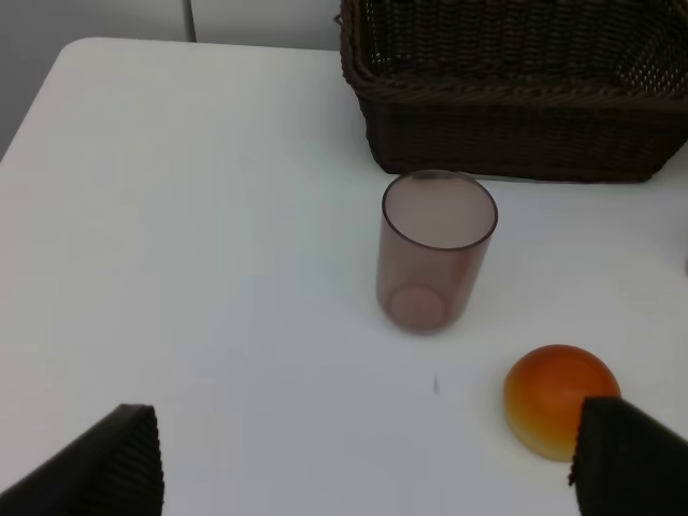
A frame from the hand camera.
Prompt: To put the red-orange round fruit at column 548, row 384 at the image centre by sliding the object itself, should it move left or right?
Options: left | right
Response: left

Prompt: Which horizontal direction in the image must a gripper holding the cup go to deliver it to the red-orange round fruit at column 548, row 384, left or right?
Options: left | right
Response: right

